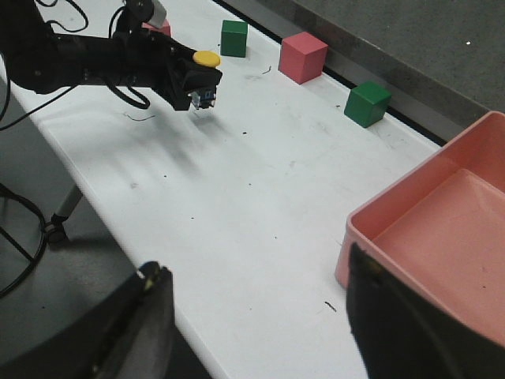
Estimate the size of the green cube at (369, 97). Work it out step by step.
Real size: about 6.7 cm
Edges: (357, 122), (376, 84)
Size in pixels = sqrt((376 - 357)^2 + (122 - 84)^2) = 42 px
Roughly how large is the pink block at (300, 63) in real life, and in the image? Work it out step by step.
Real size: about 8.8 cm
Edges: (296, 81), (307, 33)
Size in pixels = sqrt((307 - 296)^2 + (81 - 33)^2) = 49 px
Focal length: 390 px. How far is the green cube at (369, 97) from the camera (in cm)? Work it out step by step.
Distance = focal length * real size / size in pixels = 390 * 6.7 / 42 = 62.2 cm
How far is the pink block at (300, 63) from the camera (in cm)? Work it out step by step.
Distance = focal length * real size / size in pixels = 390 * 8.8 / 49 = 70.0 cm
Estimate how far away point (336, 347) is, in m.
0.395
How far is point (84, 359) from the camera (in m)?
0.067
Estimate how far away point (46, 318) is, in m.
1.110
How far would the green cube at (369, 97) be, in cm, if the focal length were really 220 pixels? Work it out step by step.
Distance = focal length * real size / size in pixels = 220 * 6.7 / 42 = 35.1 cm
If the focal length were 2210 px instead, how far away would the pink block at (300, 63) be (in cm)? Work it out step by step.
Distance = focal length * real size / size in pixels = 2210 * 8.8 / 49 = 396.9 cm
